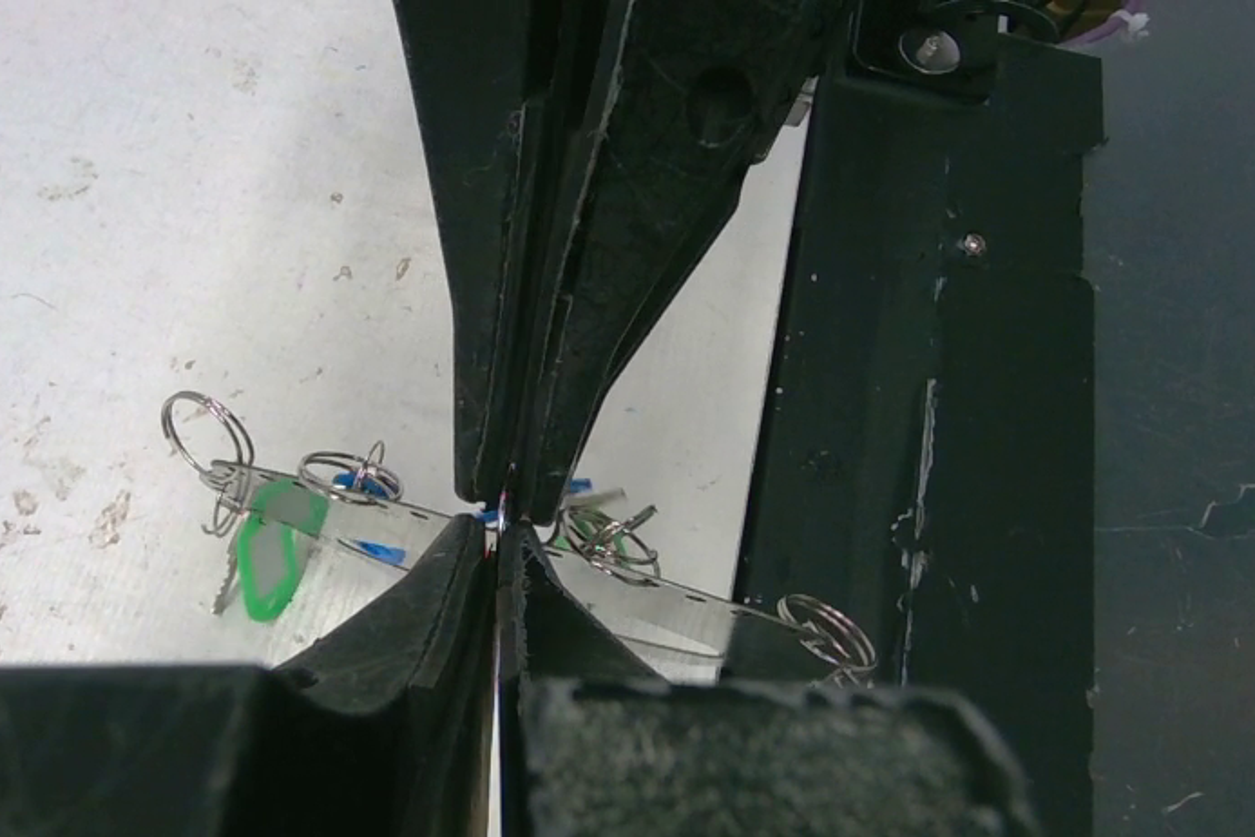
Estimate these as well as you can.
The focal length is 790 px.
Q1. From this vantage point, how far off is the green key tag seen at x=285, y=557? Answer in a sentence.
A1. From the viewpoint of this photo, the green key tag seen at x=285, y=557 is 11.1 inches away.

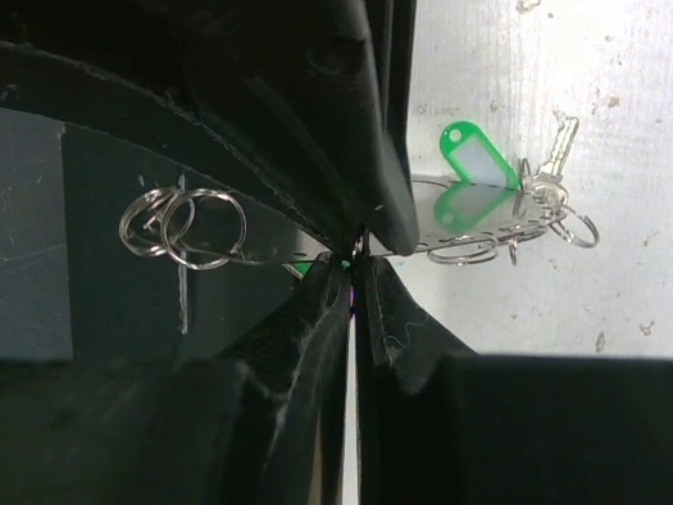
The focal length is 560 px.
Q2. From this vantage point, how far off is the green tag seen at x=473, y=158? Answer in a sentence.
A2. From the viewpoint of this photo, the green tag seen at x=473, y=158 is 11.1 inches away.

